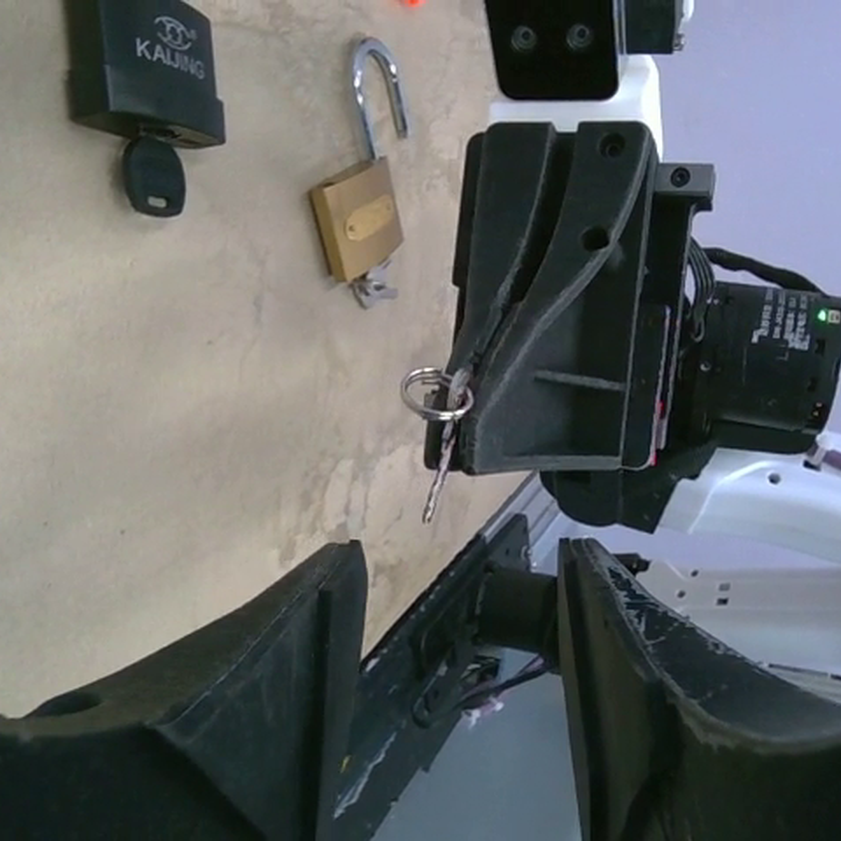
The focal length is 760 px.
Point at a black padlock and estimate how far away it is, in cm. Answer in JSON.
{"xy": [144, 91], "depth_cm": 26.1}
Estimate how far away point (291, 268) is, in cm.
38.1
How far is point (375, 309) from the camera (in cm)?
45.8
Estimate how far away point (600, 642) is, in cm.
10.0
